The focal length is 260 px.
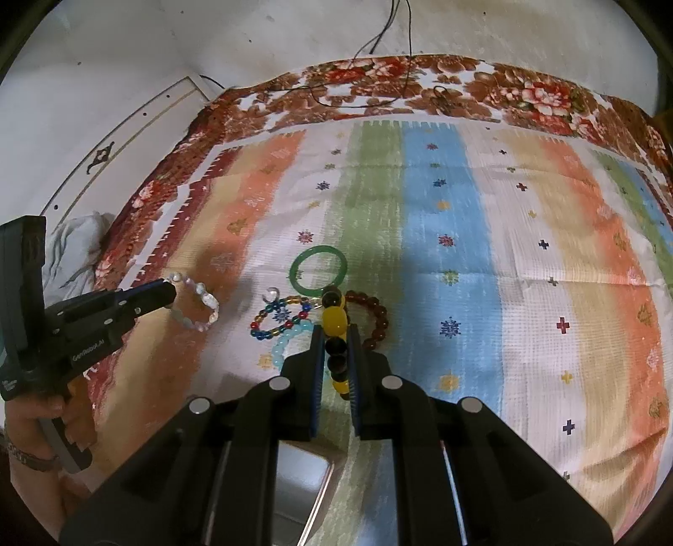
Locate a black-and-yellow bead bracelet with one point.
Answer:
(334, 321)

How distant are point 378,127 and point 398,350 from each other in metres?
0.468

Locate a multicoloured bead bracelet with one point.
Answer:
(279, 321)

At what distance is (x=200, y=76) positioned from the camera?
0.820 meters

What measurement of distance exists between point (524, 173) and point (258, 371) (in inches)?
20.25

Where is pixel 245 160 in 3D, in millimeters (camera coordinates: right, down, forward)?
(-217, -265, 548)

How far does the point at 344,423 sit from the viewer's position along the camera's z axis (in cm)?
21.8

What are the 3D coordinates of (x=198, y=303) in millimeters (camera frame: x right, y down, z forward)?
(-200, 46, 335)

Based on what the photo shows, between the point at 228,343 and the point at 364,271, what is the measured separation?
190 mm

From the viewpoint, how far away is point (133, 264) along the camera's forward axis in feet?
1.418

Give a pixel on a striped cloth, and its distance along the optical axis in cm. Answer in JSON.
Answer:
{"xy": [462, 252], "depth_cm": 29.2}

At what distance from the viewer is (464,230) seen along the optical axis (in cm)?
30.9

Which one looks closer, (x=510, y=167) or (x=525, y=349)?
(x=525, y=349)

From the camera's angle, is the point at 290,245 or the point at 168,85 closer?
the point at 290,245

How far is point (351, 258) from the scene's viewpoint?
32.6 centimetres

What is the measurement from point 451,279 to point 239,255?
29.7 centimetres

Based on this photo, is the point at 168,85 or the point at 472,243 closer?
the point at 472,243

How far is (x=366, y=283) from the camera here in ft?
0.987

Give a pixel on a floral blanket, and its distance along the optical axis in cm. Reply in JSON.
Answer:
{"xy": [420, 84], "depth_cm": 59.3}

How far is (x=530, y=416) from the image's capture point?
0.168m

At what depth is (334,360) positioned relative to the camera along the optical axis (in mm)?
115
